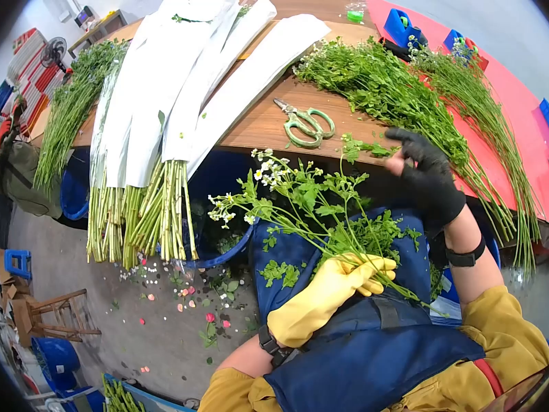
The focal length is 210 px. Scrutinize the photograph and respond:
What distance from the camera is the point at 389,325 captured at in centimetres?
23.9

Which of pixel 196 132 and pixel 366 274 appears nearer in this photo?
pixel 366 274

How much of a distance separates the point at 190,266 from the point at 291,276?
1.098 feet

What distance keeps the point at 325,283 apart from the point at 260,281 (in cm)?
22.6

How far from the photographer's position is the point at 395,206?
0.505m

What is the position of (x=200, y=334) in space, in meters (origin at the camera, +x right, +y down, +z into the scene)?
(-0.416, 0.715, 0.969)

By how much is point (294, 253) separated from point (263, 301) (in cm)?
14.0

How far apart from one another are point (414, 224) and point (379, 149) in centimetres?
24.2

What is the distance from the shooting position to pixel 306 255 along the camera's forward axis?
0.497 meters

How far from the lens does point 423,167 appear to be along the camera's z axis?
0.224m

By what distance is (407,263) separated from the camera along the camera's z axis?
416 millimetres

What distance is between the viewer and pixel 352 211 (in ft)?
1.702

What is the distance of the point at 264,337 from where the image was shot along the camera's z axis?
0.933 ft

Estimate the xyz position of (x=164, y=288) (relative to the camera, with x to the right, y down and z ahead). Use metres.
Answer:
(-0.668, 0.498, 1.075)

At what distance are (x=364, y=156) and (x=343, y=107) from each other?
0.433 ft

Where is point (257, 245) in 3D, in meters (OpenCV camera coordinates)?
(-0.044, 0.102, 0.543)

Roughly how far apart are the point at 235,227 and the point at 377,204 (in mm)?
725

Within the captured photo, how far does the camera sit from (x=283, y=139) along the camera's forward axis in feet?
1.333

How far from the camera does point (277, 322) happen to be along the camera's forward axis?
28.5 centimetres
